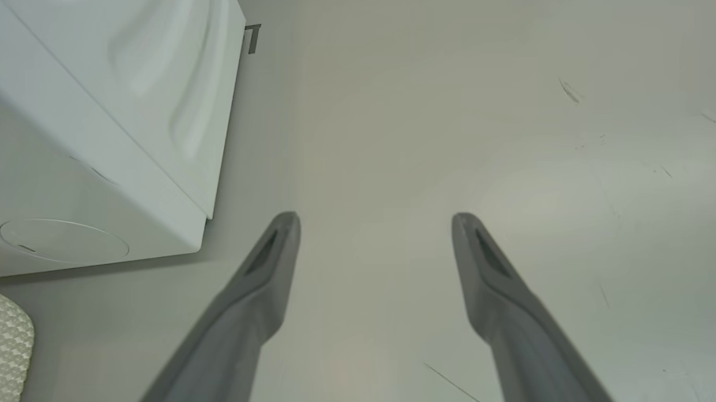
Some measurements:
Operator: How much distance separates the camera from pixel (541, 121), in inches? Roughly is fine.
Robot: Around 20 in.
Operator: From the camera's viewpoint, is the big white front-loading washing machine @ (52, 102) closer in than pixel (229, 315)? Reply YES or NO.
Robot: NO
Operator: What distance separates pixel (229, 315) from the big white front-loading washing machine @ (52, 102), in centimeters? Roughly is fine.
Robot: The distance is about 28 cm.
